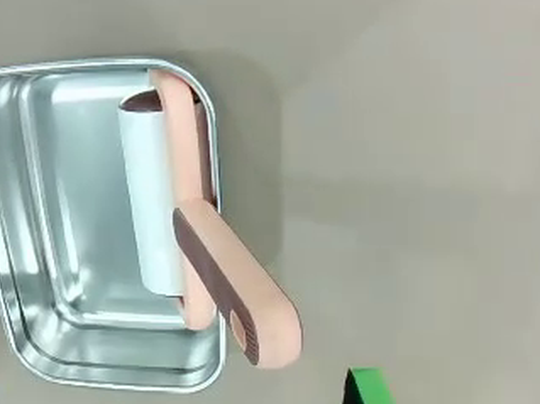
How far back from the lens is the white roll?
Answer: 28.5 centimetres.
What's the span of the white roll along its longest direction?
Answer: 10.4 centimetres.
